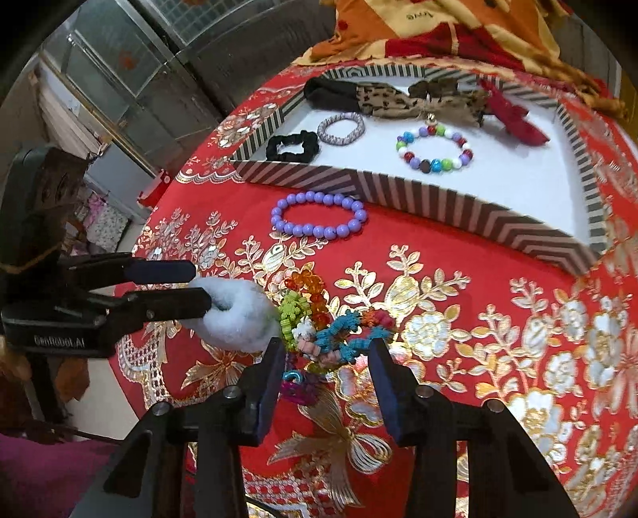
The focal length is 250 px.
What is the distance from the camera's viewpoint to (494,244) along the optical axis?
136mm

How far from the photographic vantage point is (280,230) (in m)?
0.20

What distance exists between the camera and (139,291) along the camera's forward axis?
10.8 cm

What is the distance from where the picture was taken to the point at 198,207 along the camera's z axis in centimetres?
28.0

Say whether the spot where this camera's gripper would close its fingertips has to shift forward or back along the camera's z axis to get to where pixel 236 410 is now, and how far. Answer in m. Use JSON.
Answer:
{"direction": "back", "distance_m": 0.059}

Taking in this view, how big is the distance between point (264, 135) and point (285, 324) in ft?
0.74

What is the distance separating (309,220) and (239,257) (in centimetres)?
7.1

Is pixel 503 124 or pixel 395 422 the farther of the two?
pixel 503 124

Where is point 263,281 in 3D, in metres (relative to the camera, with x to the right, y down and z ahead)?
(-0.046, -0.001, 0.190)

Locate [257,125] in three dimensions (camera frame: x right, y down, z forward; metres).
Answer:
(-0.103, -0.252, 0.327)

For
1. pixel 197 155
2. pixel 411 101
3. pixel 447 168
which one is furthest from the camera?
pixel 197 155

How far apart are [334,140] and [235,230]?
137 millimetres

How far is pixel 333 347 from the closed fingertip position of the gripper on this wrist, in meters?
0.01

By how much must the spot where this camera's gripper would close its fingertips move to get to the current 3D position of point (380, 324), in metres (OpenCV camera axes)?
(0.033, -0.012, 0.010)

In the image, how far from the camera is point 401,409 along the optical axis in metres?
0.07

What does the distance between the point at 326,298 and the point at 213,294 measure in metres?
0.07

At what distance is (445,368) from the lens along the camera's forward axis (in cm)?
12.1

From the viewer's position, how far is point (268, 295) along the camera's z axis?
0.604 ft

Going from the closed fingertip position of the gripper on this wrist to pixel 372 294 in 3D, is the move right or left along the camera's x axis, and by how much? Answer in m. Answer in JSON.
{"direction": "right", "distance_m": 0.032}

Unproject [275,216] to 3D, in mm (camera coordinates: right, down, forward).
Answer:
(-39, -57, 203)

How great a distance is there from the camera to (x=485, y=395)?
106 millimetres

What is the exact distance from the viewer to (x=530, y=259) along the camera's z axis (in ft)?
0.40

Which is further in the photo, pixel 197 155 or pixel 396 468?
pixel 197 155

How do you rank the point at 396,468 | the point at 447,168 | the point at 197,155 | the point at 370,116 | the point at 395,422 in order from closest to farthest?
1. the point at 395,422
2. the point at 396,468
3. the point at 447,168
4. the point at 370,116
5. the point at 197,155

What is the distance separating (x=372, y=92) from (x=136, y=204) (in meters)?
2.93

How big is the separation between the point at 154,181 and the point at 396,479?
2.85m

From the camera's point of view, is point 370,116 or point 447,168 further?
point 370,116
